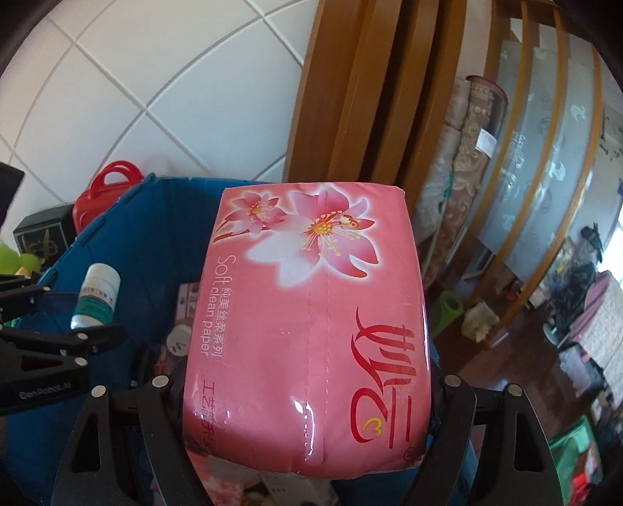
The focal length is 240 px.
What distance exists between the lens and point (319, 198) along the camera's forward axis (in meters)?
0.106

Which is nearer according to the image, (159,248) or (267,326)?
(267,326)

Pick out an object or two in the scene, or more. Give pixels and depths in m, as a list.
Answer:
- large pink tissue pack [311,318]: 0.081 m
- bin [129,222]: 0.272 m

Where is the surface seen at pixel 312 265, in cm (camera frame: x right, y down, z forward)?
(0.1, 0.2, 9.1)

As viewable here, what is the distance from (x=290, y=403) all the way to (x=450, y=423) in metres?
0.051

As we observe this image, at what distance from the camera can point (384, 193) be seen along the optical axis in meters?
0.104

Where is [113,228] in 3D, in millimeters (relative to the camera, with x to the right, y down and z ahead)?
(-259, -44, 237)

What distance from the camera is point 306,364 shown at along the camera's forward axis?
0.239ft

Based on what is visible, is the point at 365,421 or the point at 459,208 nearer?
the point at 365,421

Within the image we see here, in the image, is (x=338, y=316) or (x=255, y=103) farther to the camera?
(x=255, y=103)

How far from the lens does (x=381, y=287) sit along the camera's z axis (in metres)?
0.085

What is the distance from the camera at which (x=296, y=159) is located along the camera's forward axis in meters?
0.548

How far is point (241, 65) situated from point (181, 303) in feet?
1.944

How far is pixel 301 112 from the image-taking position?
1.552ft

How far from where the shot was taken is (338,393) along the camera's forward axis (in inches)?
2.66

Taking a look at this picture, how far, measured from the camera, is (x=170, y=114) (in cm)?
47.6

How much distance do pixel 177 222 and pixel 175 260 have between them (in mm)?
78

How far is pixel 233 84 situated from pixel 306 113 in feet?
0.738
